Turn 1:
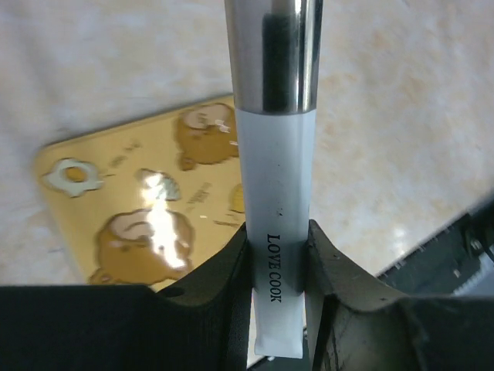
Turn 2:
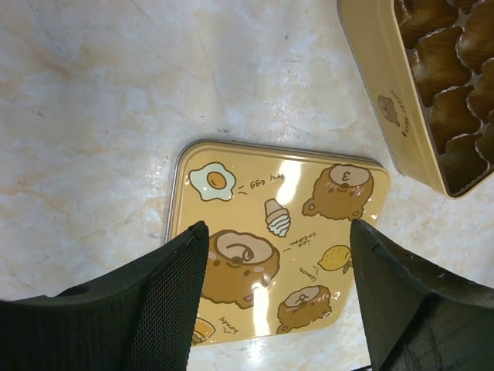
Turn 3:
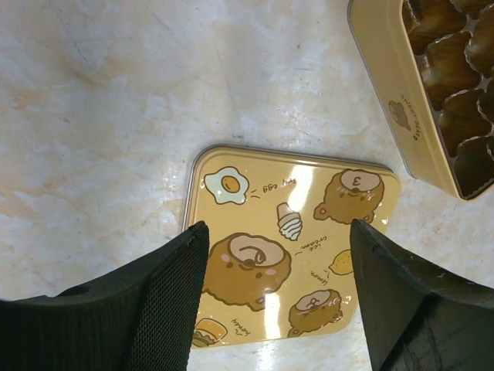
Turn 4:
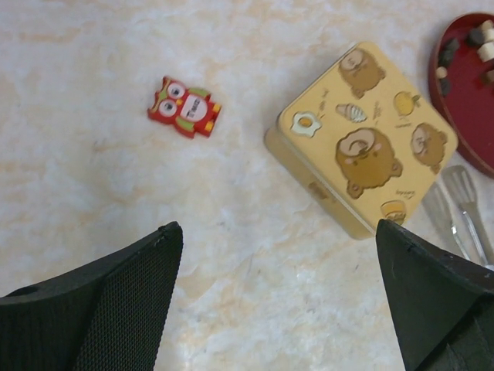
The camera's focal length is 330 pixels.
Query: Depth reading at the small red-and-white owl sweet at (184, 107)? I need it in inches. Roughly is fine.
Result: 15 in
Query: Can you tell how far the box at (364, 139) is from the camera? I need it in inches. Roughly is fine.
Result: 14 in
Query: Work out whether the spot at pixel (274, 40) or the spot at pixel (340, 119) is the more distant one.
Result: the spot at pixel (274, 40)
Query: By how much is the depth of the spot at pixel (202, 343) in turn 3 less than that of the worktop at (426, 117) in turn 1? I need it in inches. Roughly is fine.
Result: 4 in
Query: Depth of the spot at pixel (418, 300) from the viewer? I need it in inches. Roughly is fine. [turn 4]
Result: 4 in
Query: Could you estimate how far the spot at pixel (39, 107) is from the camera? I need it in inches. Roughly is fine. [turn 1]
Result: 10 in
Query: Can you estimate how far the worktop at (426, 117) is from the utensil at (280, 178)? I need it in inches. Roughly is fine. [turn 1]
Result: 15 in
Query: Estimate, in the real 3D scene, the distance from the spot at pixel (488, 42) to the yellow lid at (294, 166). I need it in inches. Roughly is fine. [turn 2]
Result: 6 in
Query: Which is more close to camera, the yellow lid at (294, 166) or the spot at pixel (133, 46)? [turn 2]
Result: the spot at pixel (133, 46)
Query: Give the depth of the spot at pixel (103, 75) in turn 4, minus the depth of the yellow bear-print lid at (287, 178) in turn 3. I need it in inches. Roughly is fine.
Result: 5 in
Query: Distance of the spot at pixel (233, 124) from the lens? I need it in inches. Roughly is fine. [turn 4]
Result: 16 in
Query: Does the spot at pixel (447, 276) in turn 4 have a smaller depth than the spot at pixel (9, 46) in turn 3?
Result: yes
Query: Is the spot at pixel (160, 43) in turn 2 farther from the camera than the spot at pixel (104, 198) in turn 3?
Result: no
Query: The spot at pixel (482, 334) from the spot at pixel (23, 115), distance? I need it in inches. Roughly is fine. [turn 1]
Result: 12 in
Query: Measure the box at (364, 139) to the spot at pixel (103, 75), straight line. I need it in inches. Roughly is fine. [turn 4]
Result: 12 in
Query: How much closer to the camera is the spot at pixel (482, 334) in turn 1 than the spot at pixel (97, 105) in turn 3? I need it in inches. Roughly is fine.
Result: 8 in
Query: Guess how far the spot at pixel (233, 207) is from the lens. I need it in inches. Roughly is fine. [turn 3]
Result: 10 in
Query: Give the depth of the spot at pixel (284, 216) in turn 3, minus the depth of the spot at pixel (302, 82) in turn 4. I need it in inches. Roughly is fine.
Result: -6 in
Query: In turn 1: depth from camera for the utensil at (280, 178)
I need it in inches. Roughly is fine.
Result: 4 in
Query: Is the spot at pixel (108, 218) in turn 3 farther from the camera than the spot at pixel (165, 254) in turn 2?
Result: yes
